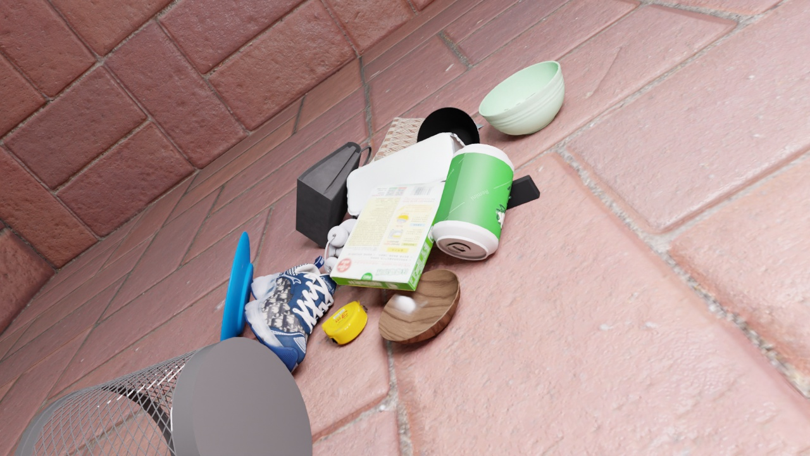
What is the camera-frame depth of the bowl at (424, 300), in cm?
72.7
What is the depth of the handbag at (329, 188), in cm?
111.1
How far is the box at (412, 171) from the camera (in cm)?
98.5
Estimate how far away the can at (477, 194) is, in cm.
77.4
